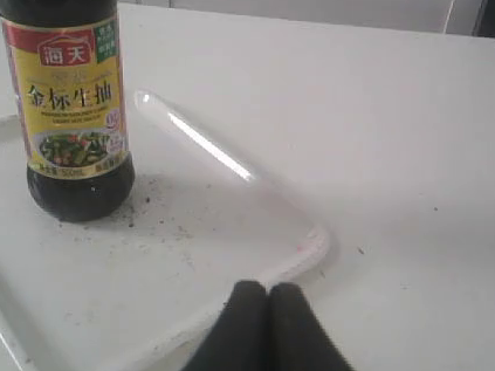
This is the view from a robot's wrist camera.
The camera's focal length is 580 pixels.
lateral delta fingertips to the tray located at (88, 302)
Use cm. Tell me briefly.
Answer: From here, 9.8 centimetres left.
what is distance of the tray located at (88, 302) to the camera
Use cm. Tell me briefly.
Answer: Around 32.5 centimetres.
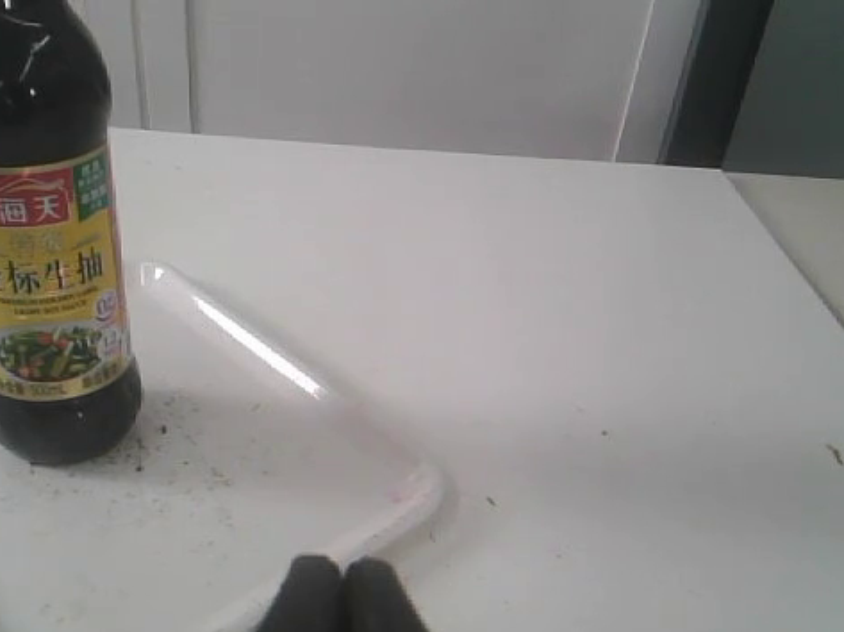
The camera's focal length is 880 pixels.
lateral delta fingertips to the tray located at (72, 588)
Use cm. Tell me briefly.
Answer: From here, 9.7 centimetres left.
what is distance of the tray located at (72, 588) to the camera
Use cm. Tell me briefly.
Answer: Around 32.6 centimetres.
